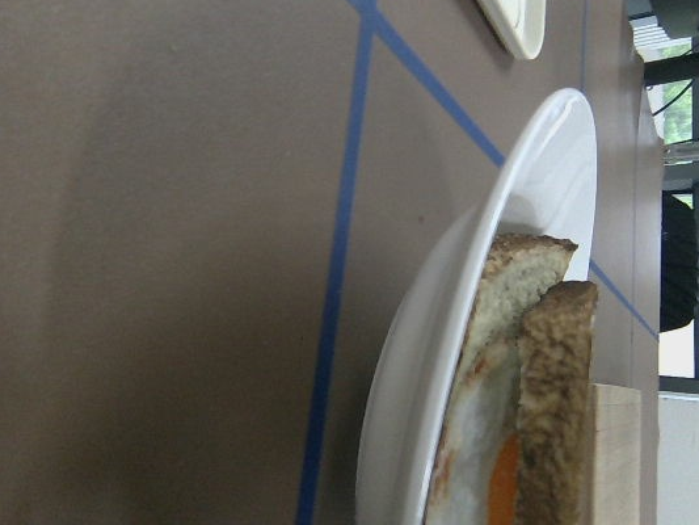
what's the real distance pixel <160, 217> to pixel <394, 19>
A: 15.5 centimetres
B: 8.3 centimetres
A
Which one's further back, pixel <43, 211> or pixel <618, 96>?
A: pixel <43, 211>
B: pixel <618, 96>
B
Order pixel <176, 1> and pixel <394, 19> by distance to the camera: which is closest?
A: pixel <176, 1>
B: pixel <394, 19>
A
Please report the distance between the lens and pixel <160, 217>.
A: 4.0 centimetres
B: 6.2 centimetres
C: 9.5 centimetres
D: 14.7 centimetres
D
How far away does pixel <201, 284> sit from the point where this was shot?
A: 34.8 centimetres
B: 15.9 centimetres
B
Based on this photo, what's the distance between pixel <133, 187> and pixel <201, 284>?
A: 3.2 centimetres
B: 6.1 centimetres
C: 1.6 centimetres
A
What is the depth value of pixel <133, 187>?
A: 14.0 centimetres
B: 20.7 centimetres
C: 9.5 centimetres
A
